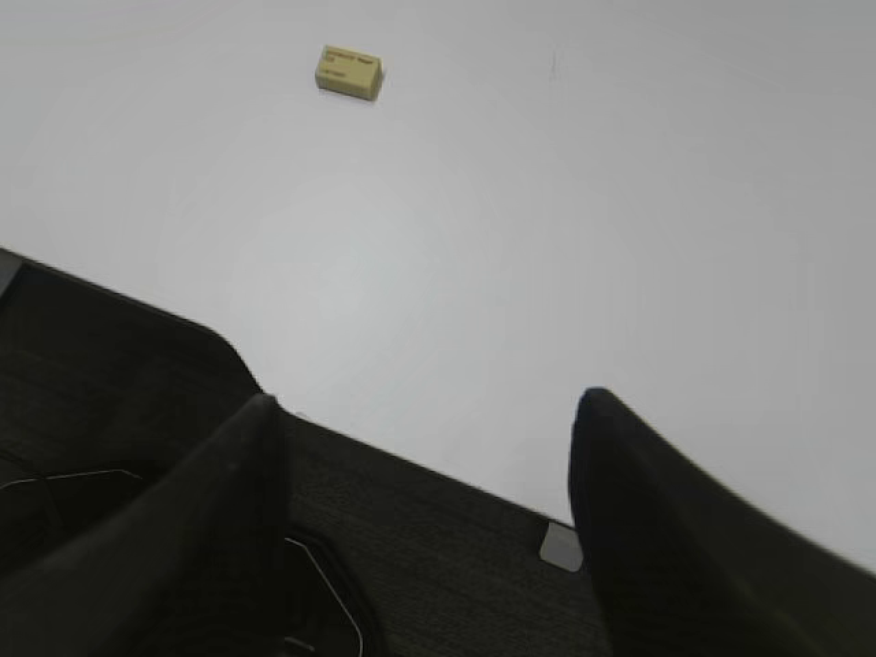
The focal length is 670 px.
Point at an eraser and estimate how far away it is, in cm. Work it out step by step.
Location: (345, 71)
Edge pixels: (317, 65), (381, 81)
Apparent size = sqrt((381 - 317)^2 + (81 - 65)^2) = 66 px
True size: about 3.5 cm
Distance = focal length * true size / apparent size = 670 * 3.5 / 66 = 35.5 cm
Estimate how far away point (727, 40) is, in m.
0.386
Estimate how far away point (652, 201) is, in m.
0.349
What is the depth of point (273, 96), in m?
0.368
